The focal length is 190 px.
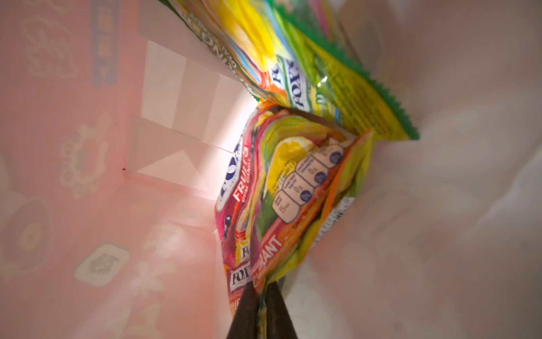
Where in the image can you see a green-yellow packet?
(337, 82)

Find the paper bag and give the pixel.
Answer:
(73,176)

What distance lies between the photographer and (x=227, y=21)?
0.094 meters

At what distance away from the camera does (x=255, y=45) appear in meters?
0.095

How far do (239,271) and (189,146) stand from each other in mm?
155

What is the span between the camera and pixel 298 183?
0.267 ft

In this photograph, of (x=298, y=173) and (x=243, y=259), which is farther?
(x=243, y=259)

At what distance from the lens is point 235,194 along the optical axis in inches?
5.19

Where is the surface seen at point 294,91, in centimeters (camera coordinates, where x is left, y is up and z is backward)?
(-1.6, 4.2, -9.4)

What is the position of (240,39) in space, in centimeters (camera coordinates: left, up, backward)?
(1.1, 7.1, -10.1)

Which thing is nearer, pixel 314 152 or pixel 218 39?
pixel 314 152

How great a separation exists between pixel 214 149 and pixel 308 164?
0.163 m

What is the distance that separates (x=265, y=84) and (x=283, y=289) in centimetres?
13.1

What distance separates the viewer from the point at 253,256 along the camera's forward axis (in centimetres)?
9.2

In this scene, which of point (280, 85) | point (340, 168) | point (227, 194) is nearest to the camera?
point (340, 168)

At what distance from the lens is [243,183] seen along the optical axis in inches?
4.90

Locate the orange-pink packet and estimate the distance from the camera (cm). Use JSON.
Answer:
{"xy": [264, 205], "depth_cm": 9.2}

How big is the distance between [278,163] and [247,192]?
0.036 meters

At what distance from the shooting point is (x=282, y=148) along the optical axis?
0.293 ft

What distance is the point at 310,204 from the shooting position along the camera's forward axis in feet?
0.262
